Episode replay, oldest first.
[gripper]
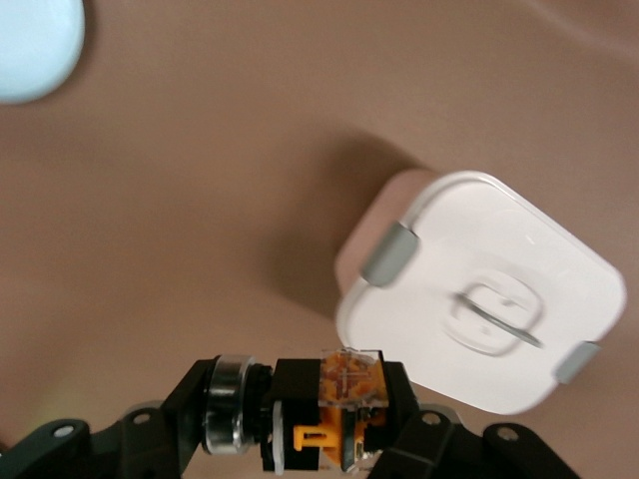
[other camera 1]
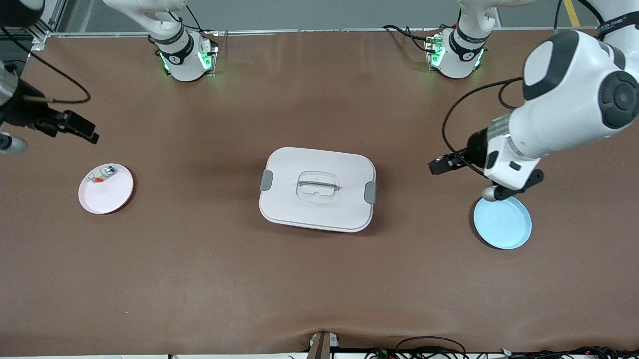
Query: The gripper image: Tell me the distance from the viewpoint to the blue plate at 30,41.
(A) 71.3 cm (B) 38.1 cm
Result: B
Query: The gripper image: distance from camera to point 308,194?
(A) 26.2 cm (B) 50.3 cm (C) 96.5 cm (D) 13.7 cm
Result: B
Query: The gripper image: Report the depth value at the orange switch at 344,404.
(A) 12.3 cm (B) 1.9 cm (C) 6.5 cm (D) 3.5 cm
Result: A
